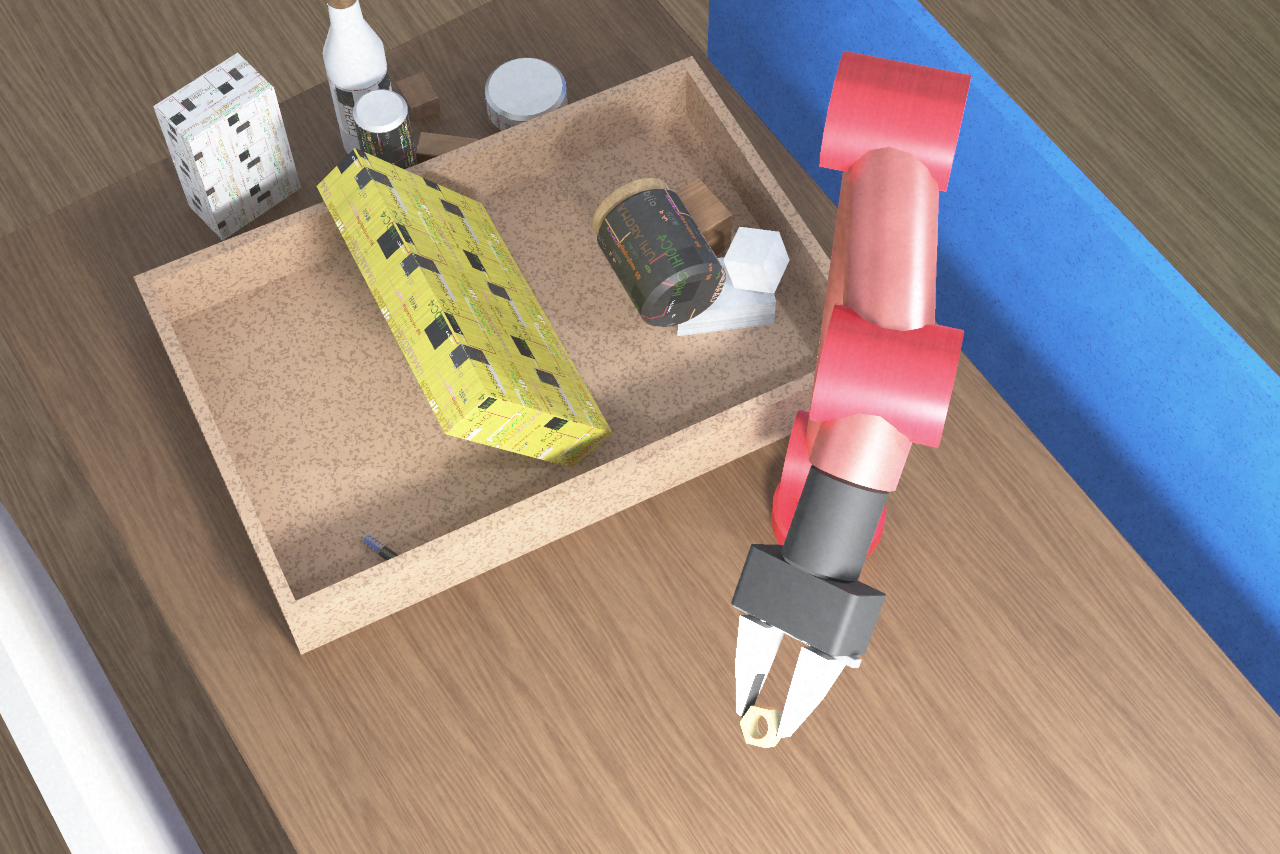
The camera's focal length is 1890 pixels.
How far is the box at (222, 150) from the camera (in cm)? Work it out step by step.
Real size ≈ 12.2 cm
Endpoints: (179, 178), (280, 114)
Size in pixels = √((280 - 179)² + (178 - 114)²) = 120 px
Depth = focal length · real size / size in pixels = 1890 · 12.2 / 120 = 192.2 cm
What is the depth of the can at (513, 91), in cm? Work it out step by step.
Real size ≈ 8.6 cm
Endpoints: (486, 103), (561, 73)
Size in pixels = √((561 - 486)² + (103 - 73)²) = 81 px
Depth = focal length · real size / size in pixels = 1890 · 8.6 / 81 = 200.7 cm
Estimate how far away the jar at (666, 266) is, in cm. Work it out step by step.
Real size ≈ 14.0 cm
Endpoints: (619, 187), (695, 315)
Size in pixels = √((695 - 619)² + (315 - 187)²) = 149 px
Depth = focal length · real size / size in pixels = 1890 · 14.0 / 149 = 177.6 cm
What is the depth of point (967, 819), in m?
1.605
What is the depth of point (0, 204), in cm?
283.1
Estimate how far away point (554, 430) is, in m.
1.699
